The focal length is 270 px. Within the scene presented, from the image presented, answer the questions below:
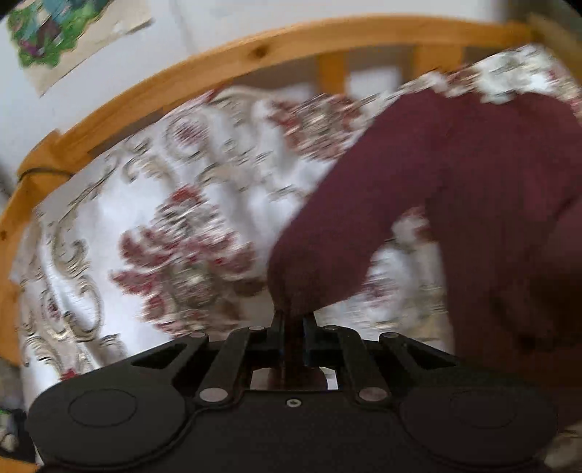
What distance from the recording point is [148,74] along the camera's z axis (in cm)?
34.0

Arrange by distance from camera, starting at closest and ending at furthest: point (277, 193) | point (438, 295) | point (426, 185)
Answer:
1. point (438, 295)
2. point (426, 185)
3. point (277, 193)

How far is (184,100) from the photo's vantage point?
34.9 centimetres

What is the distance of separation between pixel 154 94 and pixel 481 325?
534mm

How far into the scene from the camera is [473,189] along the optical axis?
28.7cm

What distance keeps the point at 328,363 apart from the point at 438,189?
0.294m

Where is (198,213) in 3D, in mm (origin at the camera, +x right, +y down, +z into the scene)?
(-112, -45, 305)

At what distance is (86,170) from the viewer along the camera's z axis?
28.0cm

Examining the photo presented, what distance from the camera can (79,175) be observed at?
10.94 inches

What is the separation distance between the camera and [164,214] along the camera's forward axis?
287 mm

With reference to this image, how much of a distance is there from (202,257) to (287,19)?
1.332 feet

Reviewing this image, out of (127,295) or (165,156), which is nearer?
(127,295)

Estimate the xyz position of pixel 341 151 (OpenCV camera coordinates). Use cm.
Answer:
(6.7, -14.1, 36.6)

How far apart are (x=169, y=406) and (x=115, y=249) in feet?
0.846

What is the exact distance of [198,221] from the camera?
0.991 feet

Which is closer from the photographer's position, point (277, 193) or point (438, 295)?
point (438, 295)

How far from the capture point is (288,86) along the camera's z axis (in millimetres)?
398

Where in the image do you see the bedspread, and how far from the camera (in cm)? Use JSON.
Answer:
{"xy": [146, 218], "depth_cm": 27.6}
